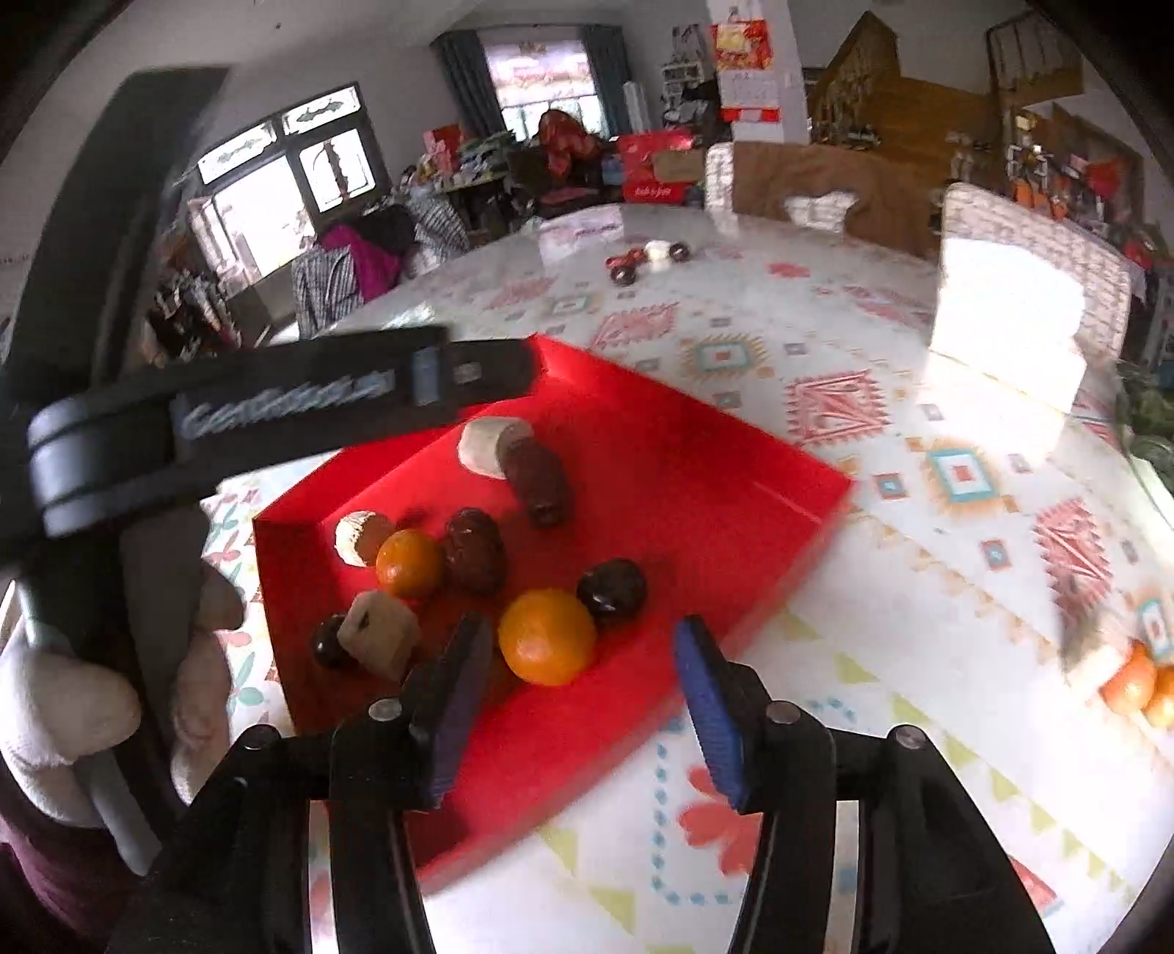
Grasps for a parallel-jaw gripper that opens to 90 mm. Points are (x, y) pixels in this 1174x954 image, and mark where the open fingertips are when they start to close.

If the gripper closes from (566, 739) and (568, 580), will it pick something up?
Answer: Yes

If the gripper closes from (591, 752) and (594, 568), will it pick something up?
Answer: No

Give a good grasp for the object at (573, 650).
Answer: [[494, 691], [620, 617]]

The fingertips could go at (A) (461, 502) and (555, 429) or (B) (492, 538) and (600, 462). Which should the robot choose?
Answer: A

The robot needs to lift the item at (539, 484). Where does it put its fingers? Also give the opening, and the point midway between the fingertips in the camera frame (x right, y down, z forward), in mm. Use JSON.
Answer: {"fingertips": [[475, 498], [561, 451]], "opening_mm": 52, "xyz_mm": [-32, -17, 235]}

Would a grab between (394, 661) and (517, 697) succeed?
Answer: No

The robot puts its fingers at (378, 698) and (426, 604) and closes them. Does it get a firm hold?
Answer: Yes

